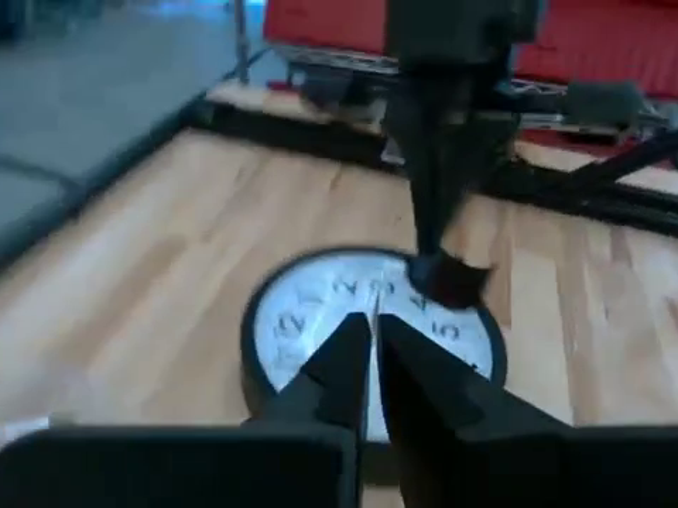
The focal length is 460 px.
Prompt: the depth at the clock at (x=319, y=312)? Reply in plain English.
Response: From the lens, the clock at (x=319, y=312) is about 38.4 centimeters away.

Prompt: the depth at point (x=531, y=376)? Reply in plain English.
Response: From the lens, point (x=531, y=376) is about 38.8 centimeters away.

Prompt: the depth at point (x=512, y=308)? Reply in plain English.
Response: From the lens, point (x=512, y=308) is about 45.4 centimeters away.

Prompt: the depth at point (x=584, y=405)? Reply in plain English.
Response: From the lens, point (x=584, y=405) is about 36.8 centimeters away.

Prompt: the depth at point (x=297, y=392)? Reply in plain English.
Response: From the lens, point (x=297, y=392) is about 6.7 centimeters away.

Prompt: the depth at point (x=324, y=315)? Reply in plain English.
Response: From the lens, point (x=324, y=315) is about 37.9 centimeters away.

